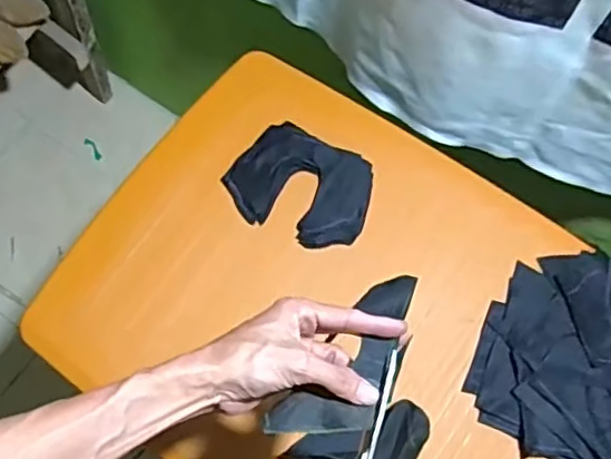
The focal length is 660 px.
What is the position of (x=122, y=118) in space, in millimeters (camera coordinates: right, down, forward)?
(-457, -261, 1663)

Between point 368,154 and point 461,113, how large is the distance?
0.146 metres

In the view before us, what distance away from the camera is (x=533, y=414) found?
725mm

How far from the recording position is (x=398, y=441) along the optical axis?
68.4cm

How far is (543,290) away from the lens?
792mm

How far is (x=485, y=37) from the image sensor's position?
31.34 inches

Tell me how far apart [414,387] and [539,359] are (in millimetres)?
138

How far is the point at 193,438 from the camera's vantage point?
0.675 metres

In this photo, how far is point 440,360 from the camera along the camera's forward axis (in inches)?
29.60

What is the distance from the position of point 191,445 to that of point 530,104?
57.0 cm

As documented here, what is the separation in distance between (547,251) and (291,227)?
0.301 m

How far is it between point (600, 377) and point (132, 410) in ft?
1.763

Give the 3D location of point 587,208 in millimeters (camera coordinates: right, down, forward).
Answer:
(410, -18, 1052)

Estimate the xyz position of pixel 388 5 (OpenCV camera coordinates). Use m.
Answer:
(0.092, -0.254, 0.857)

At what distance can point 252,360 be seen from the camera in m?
0.458

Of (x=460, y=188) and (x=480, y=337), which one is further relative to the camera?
(x=460, y=188)

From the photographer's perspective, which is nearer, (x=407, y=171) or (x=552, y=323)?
(x=552, y=323)

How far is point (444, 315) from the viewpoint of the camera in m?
0.776

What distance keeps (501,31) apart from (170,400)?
0.556 m

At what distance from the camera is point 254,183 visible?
80.3 centimetres

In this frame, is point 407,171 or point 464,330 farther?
point 407,171
